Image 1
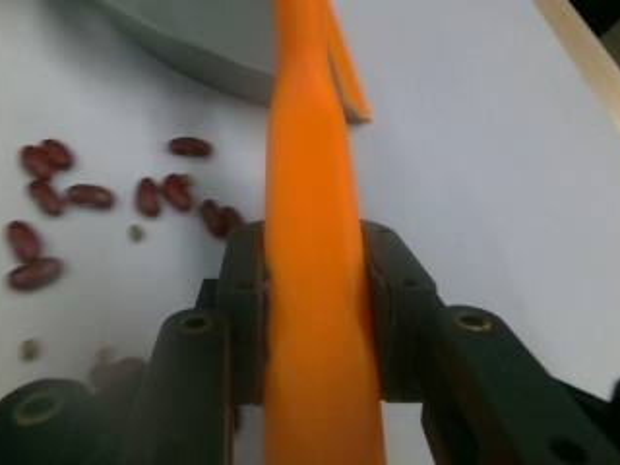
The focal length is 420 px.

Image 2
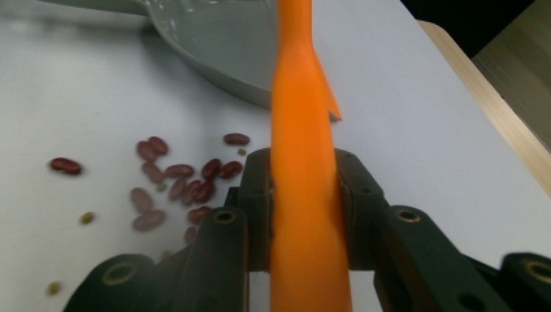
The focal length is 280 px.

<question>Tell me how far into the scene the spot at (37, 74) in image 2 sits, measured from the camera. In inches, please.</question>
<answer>7.2 in</answer>
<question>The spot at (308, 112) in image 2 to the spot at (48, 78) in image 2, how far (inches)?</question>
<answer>7.5 in</answer>
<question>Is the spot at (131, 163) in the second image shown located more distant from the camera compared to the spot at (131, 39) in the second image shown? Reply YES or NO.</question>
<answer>NO</answer>
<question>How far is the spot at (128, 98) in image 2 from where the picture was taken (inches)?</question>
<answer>7.5 in</answer>
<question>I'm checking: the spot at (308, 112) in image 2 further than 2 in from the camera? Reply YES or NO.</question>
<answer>YES</answer>
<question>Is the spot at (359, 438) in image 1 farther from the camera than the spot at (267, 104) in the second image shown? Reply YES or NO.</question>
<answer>NO</answer>
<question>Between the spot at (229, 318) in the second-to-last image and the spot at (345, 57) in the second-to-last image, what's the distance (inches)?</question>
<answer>7.7 in</answer>
